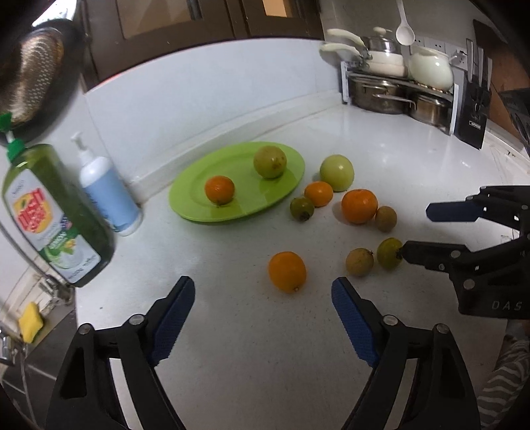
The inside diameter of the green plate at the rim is 196 millimetres.
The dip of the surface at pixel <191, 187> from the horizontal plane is 23 degrees.
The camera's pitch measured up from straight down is 48 degrees.
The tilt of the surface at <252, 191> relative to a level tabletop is 3 degrees.
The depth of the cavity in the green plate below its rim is 16 millimetres.
